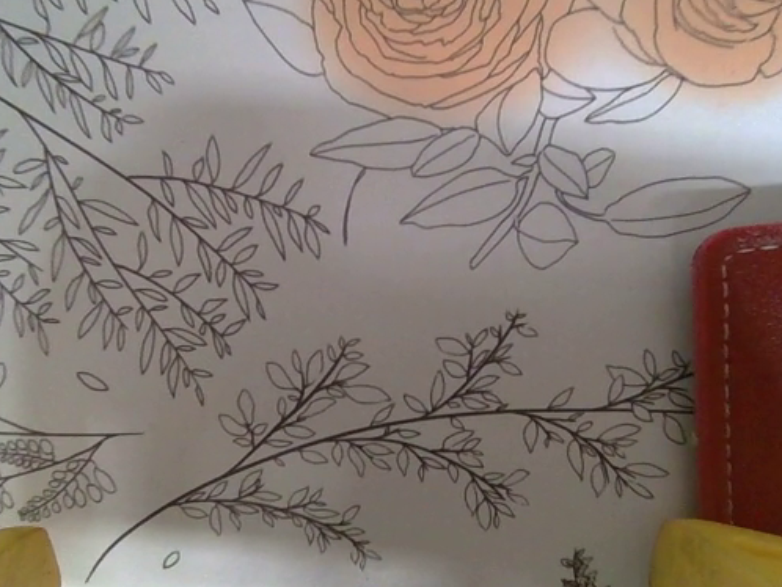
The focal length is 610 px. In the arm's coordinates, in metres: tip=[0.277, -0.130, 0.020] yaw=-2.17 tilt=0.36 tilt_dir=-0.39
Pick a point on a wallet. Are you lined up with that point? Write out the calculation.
Wallet: at (763, 382)
Spot straight below the gripper: (361, 528)
Offset right in the picture ≈ 0.057 m
Offset up in the picture ≈ 0.027 m
Picture right, in the arm's axes = (cos(yaw), sin(yaw)) = (cos(-2.17), sin(-2.17)) = (-0.564, -0.826)
Picture up, in the arm's axes = (-sin(yaw), cos(yaw)) = (0.826, -0.564)
Move = offset right × picture right + offset up × picture up = 0.057 × (-0.564, -0.826) + 0.027 × (0.826, -0.564) = (-0.010, -0.062) m
New position = tip + move = (0.277, -0.130) + (-0.010, -0.062) = (0.267, -0.192) m
Distance to move = √((-0.010)² + (-0.062)²) = 0.063 m
Lined up (within 0.02 m)? 0.063 ≥ 0.02, so no
